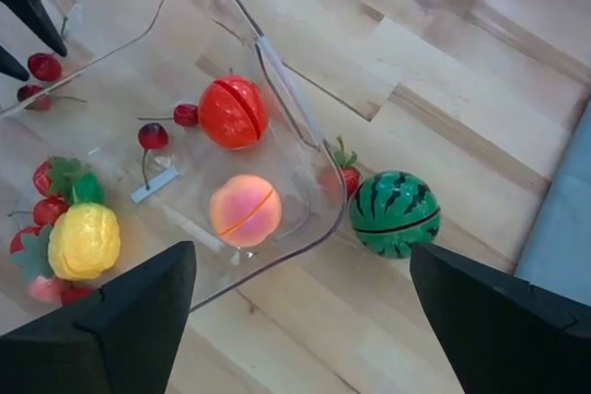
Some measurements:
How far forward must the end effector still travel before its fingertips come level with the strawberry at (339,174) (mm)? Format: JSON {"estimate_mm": 187}
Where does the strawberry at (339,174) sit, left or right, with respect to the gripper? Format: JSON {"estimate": "right"}
